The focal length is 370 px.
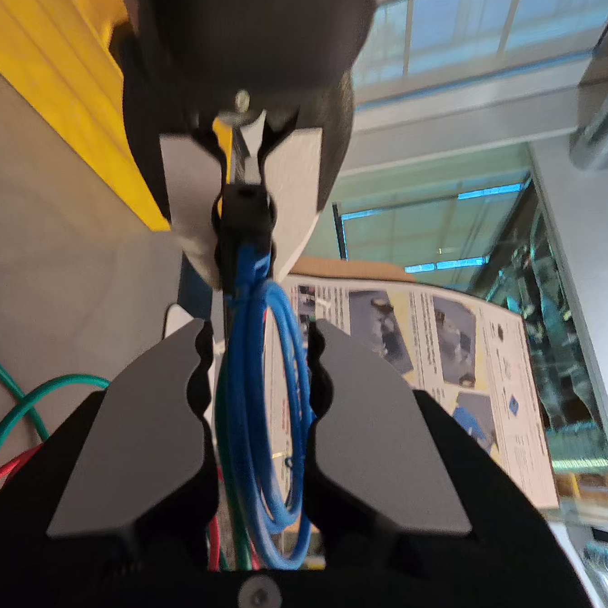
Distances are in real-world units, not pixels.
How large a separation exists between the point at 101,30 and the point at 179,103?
39.2cm

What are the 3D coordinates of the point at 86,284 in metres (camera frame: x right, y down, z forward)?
(-0.220, -0.018, 0.347)

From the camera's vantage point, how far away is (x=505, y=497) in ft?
0.225

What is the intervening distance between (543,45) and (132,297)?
379.3 cm

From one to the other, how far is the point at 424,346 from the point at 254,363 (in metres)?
0.409

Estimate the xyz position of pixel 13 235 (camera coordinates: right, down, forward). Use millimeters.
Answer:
(-233, -53, 275)

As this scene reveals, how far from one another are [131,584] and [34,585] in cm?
1.6

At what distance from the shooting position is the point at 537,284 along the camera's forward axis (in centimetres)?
401.1

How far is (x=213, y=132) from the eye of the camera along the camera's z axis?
0.175 metres

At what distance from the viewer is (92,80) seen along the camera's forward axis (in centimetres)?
28.9

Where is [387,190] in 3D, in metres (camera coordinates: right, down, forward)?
(0.745, -1.034, 3.720)

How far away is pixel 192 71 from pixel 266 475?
4.51 inches

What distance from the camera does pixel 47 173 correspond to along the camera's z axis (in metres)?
0.321

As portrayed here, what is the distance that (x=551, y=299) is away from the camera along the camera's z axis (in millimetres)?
3654

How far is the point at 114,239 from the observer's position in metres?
0.401

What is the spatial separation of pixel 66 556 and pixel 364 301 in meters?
0.469

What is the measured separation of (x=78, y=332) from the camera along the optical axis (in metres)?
0.327

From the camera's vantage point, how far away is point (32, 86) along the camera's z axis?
29.6 cm
